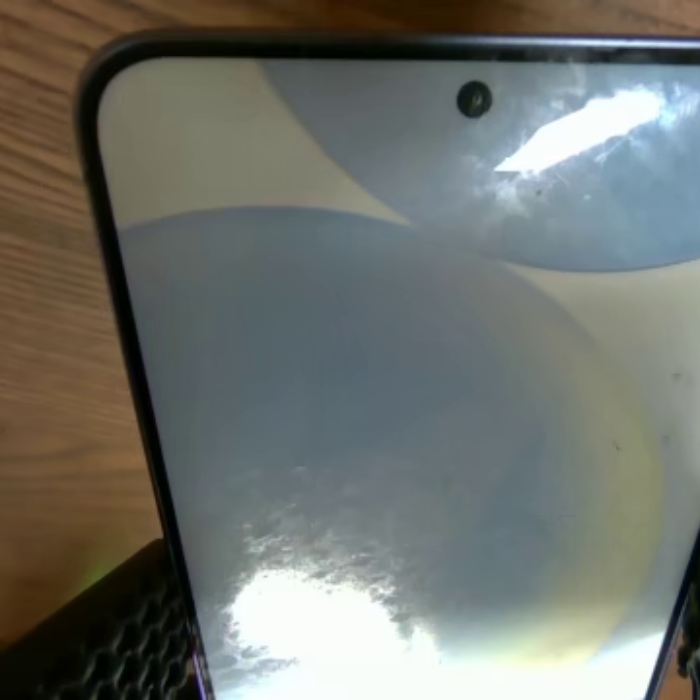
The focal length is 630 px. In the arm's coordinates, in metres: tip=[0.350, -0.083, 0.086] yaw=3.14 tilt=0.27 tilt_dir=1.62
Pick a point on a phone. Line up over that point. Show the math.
Phone: pixel (457, 350)
Where the gripper would land: (405, 574)
Gap right in the image ≈ 0.006 m
Gap up in the image ≈ 0.041 m
Image right, in the arm's axes = (cos(yaw), sin(yaw)) = (cos(3.14), sin(3.14)) = (-1.000, 0.002)
Image up, in the arm's axes = (-sin(yaw), cos(yaw)) = (-0.002, -1.000)
Move = gap right * image right + gap up * image up = 0.006 * (-1.000, 0.002) + 0.041 * (-0.002, -1.000) = (-0.006, -0.041) m
New position = tip + move = (0.350, -0.083) + (-0.006, -0.041) = (0.344, -0.124) m
Length of the move = sqrt((-0.006)^2 + (-0.041)^2) = 0.041 m
Lined up to begin with (within 0.02 m)? 0.041 >= 0.02, so no
